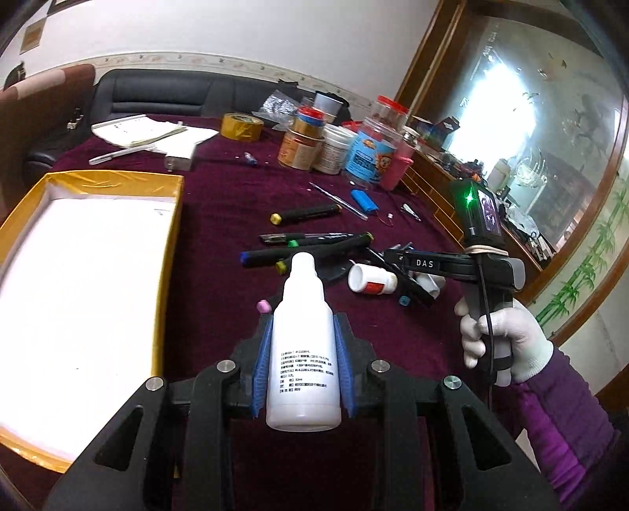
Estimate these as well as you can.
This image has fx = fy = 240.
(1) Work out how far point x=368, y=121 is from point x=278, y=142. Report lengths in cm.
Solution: 25.5
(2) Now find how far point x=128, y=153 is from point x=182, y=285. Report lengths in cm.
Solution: 33.7
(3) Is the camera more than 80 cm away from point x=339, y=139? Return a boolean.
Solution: False
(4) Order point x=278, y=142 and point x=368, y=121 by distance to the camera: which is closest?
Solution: point x=368, y=121
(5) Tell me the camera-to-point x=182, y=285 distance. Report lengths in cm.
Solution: 21.3
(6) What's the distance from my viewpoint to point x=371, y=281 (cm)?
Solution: 27.3
